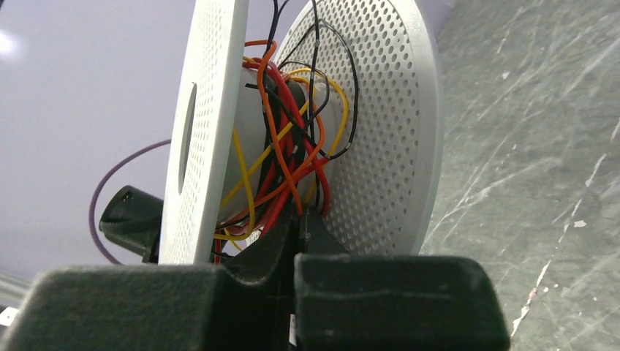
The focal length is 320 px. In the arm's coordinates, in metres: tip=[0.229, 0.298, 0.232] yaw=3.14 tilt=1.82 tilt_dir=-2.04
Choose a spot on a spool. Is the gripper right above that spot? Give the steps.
Spool: pixel (387, 146)
Where the gripper would land: (303, 213)
Offset right in the image ≈ 0.048 m
Offset up in the image ≈ -0.017 m (as if seen from straight overhead; perspective puts the point's pixel above the landing spot)
Image right, in the arm's axes = (cos(yaw), sin(yaw)) = (cos(3.14), sin(3.14)) = (-1.000, 0.002)
Image up, in the arm's axes = (-sin(yaw), cos(yaw)) = (-0.002, -1.000)
Move = offset right × image right + offset up × image up = 0.048 × (-1.000, 0.002) + (-0.017) × (-0.002, -1.000) = (-0.048, 0.017) m
New position = tip + move = (0.229, 0.298) + (-0.048, 0.017) = (0.181, 0.315) m
Distance to move = √((-0.048)² + 0.017²) = 0.051 m
Lined up (within 0.02 m)? 0.051 ≥ 0.02, so no
